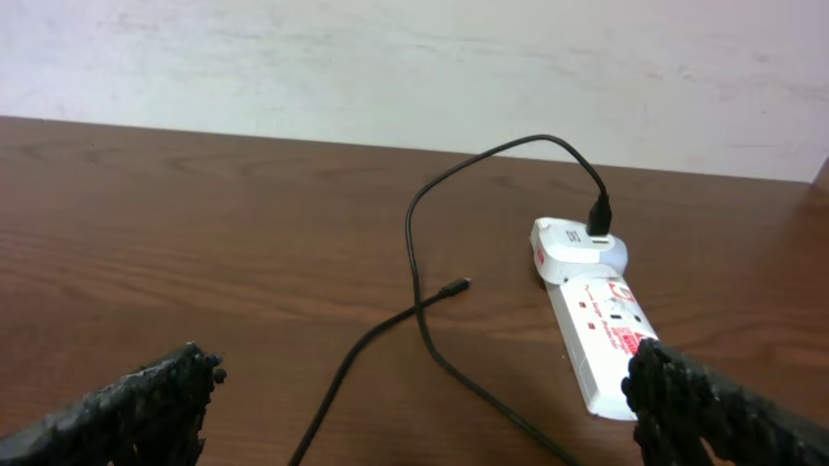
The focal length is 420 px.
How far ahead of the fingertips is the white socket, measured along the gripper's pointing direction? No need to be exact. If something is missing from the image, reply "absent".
194 millimeters.

